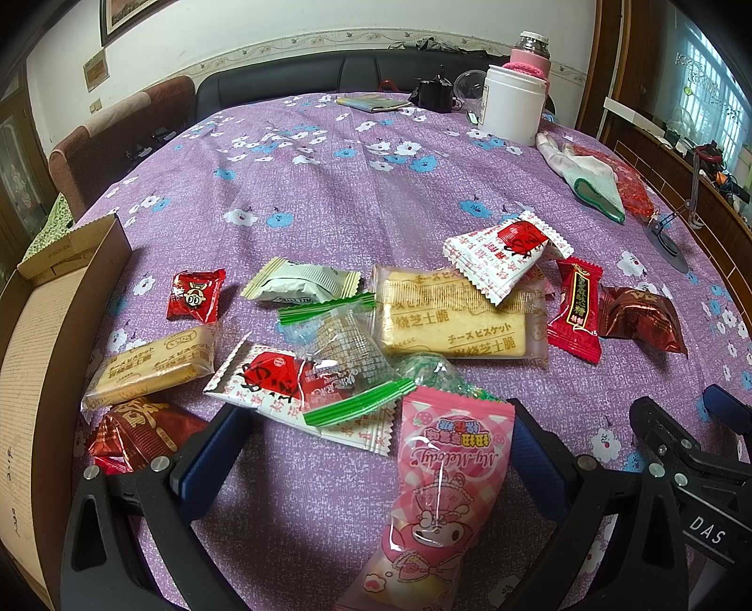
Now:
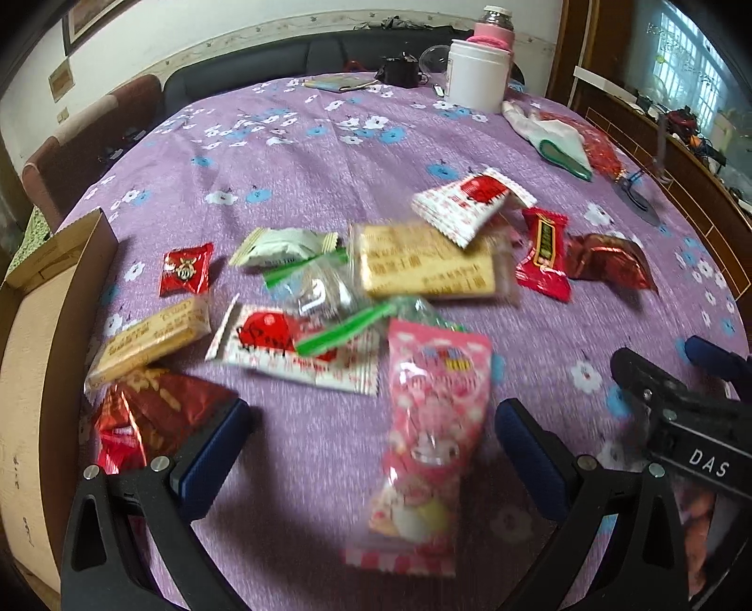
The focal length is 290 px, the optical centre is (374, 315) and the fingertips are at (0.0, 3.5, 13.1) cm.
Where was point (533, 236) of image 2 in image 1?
[567, 289]
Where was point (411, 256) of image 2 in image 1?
[438, 310]
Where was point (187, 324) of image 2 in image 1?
[190, 361]
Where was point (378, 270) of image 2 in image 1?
[401, 323]
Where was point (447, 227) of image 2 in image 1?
[480, 280]
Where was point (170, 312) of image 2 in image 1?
[175, 341]
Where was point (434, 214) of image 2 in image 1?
[468, 263]
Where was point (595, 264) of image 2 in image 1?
[627, 321]
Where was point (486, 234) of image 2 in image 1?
[521, 289]
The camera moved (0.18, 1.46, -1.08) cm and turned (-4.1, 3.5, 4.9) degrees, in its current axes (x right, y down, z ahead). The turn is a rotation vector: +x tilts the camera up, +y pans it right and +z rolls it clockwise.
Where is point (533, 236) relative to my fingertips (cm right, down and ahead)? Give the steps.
Match in image 1: (567, 289)
Lens distortion: too large to triangulate
Estimated depth: about 15.1 cm
Right of the camera: about 9.6 cm
Down from the camera: about -4.8 cm
From the fingertips = (right, down, depth) - fingertips = (9.6, -4.8, 15.1) - (0.0, 3.5, 13.1) = (9.6, -8.3, 2.0) cm
Would closing now pinch that exact spot? no
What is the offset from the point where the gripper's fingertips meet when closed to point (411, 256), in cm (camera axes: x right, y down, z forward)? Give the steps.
Match in image 1: (438, 310)
Lens distortion: small
Corrected for the turn = (438, 310) rotated by (4.1, -3.5, -4.9) degrees = (418, 285)
Shift in y = 285 - 256 = 29 px
Pixels from centre = 285 - 315 = -30 px
Depth = (focal length * move down - pixels from centre * move ahead) / shift = (290 * 1.46 - (-30) * (-1.08)) / 29 = (423.4 - 32.4) / 29 = 391 / 29 = 13.5 cm
Right of the camera = (x - centre x) * depth / focal length = (411 - 374) * 13.5 / 290 = 1.7 cm
Down from the camera = (y - centre y) * depth / focal length = (256 - 315) * 13.5 / 290 = -2.7 cm
From the fingertips = (right, down, depth) - fingertips = (1.7, -2.7, 13.5) - (0.0, 3.5, 13.1) = (1.7, -6.2, 0.4) cm
Would closing now pinch that exact spot? no
